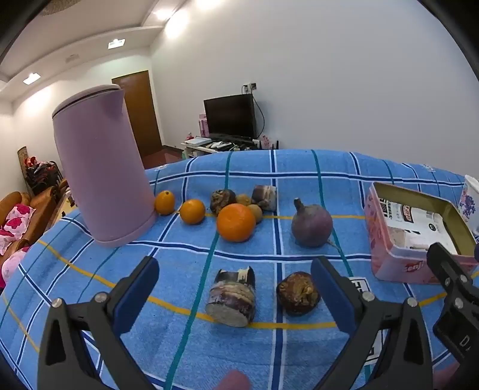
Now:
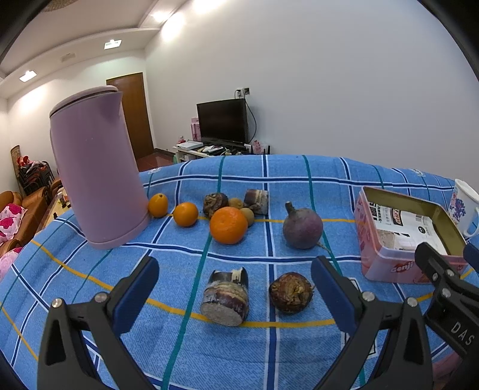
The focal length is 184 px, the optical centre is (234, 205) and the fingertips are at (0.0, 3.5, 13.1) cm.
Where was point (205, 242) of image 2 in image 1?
[212, 240]
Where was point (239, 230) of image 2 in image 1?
[247, 227]
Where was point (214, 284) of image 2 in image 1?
[220, 284]
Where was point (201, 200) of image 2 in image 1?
[208, 197]
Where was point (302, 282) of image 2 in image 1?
[311, 282]
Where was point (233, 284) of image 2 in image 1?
[240, 284]
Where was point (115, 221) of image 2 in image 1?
[121, 219]
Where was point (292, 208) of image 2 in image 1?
[301, 204]
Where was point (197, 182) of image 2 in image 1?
[204, 179]
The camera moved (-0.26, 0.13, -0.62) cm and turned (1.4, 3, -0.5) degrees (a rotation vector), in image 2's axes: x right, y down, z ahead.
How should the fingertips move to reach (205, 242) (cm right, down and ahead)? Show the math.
Same point in image 1: (212, 240)
Lens distortion: small
Without the rotation = (212, 240) rotated by (-1.4, -3, 0.5) degrees = (202, 245)
Shift in x = 202 - 205 = -3 px, too small to triangulate
Depth ≈ 23.4 cm
Right of the camera ≈ -3.7 cm
Down from the camera ≈ 4.9 cm
Offset = (right, down, depth) - fingertips = (-3.7, 4.9, 23.4) - (0.0, 3.5, 13.1) = (-3.7, 1.4, 10.3) cm
Between the fingers? no
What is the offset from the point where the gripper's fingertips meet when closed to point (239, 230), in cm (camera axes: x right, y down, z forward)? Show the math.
Same point in image 1: (247, 227)
Lens distortion: small
Without the rotation = (247, 227) rotated by (-1.4, -3, 0.5) degrees = (237, 232)
Shift in x = 237 - 239 = -2 px, too small to triangulate
Depth ≈ 22.1 cm
Right of the camera = (x - centre x) * depth / focal length = (239 - 234) * 22.1 / 184 = 0.6 cm
Down from the camera = (y - centre y) * depth / focal length = (230 - 205) * 22.1 / 184 = 3.0 cm
Offset = (right, down, depth) - fingertips = (0.6, 3.0, 22.1) - (0.0, 3.5, 13.1) = (0.6, -0.5, 9.0) cm
Between the fingers? no
